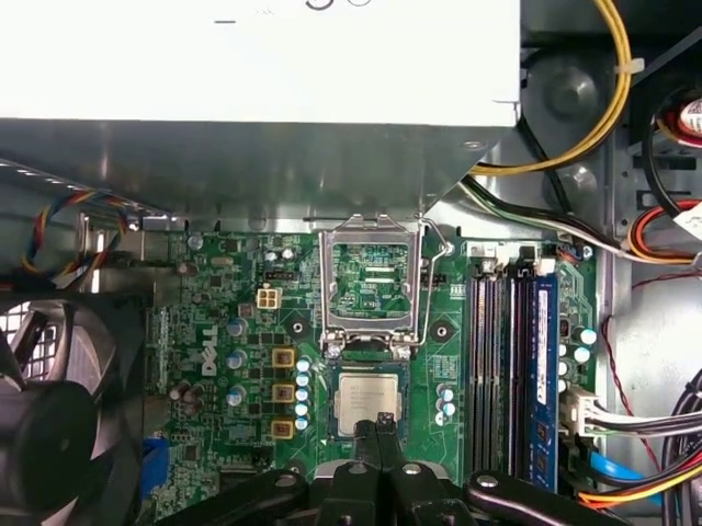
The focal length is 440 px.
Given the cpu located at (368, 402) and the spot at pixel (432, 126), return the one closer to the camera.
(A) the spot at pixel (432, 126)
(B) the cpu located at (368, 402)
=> A
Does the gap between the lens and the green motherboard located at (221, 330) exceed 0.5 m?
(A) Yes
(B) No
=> B
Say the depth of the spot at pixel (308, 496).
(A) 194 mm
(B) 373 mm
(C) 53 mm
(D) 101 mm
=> D
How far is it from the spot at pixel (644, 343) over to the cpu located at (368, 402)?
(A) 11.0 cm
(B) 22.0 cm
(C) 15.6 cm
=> C
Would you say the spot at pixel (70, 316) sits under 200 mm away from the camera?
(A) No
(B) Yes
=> B
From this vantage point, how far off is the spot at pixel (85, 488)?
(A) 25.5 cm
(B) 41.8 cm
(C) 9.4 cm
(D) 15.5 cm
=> D
